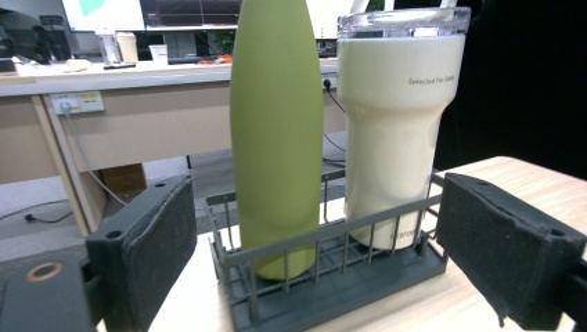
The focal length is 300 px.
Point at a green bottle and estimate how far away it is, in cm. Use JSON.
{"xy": [276, 87], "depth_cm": 18.4}
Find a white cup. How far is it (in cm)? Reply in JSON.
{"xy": [158, 49], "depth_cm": 131.6}
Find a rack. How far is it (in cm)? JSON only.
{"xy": [357, 273], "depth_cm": 30.2}
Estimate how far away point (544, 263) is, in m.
0.063
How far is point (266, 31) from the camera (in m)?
0.176
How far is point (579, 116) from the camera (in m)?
1.049
